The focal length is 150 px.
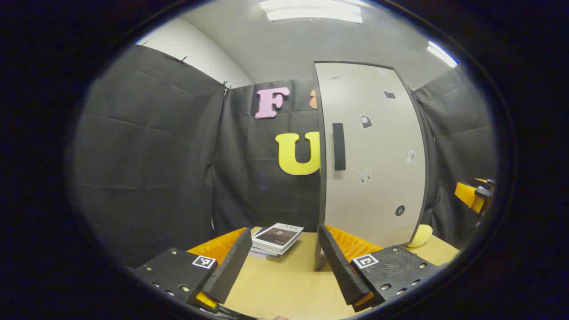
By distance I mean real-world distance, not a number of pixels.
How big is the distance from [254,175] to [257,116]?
1.737ft

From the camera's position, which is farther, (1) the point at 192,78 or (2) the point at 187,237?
(1) the point at 192,78

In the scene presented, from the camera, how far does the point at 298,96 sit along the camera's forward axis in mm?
1047

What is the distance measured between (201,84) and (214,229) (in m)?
1.402

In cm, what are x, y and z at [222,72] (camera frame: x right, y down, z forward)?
(-86.2, -143.4, 149.2)

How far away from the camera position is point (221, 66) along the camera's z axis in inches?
56.68

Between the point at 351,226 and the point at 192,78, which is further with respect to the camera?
the point at 192,78

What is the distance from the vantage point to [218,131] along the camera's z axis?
1056 mm

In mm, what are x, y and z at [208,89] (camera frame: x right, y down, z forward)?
(-657, -723, 960)

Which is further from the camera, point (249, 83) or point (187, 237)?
point (249, 83)

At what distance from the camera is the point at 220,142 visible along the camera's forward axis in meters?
1.038

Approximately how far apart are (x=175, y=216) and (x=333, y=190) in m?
0.903

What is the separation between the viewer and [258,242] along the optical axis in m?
0.524

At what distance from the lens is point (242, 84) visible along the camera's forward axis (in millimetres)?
2065

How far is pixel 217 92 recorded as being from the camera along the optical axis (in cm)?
107.1

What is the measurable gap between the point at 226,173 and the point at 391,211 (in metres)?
1.034

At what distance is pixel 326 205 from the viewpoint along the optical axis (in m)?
0.395
